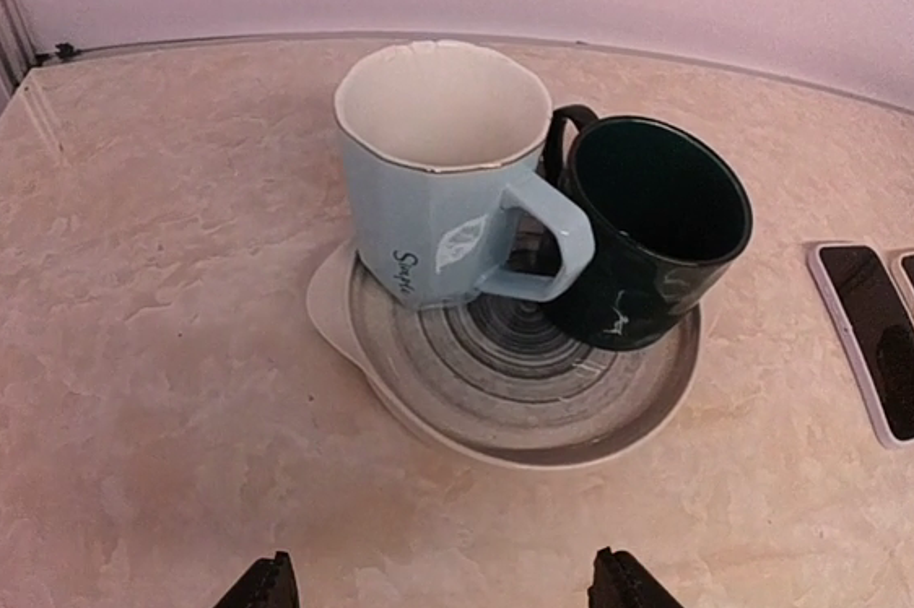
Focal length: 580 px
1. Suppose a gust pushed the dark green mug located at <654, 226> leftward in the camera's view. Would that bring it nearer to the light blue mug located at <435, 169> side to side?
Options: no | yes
yes
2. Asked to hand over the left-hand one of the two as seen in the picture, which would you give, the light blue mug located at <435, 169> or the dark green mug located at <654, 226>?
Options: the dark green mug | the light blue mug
the light blue mug
